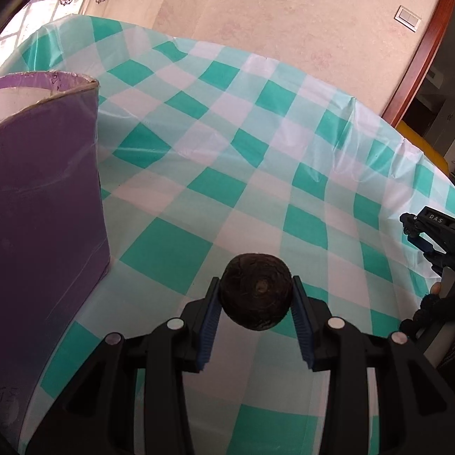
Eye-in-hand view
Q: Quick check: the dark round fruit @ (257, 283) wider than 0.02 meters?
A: Yes
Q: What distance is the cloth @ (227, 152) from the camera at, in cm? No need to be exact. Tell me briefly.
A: The camera is separated from the cloth @ (227, 152) by 29 centimeters.
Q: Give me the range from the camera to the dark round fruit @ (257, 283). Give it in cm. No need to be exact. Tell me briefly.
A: The dark round fruit @ (257, 283) lies at roughly 11 centimeters from the camera.
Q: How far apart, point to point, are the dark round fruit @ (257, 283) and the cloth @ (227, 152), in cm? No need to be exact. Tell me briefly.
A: The distance from the dark round fruit @ (257, 283) to the cloth @ (227, 152) is 23 centimeters.
